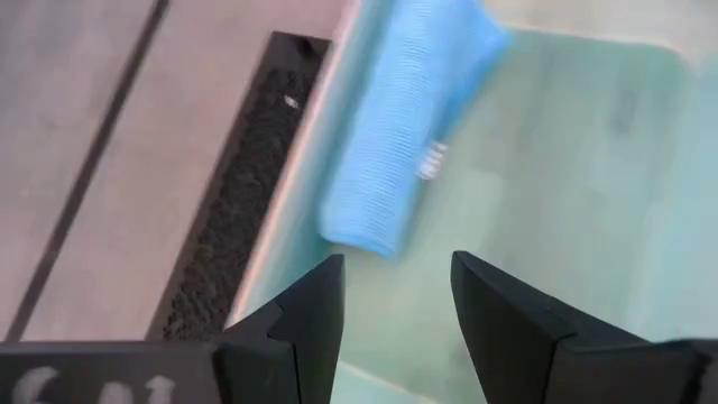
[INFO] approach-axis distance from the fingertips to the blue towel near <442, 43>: 121 millimeters.
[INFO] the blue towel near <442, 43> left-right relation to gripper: Right.
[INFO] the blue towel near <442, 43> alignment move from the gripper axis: Right by 34 millimeters and up by 71 millimeters.
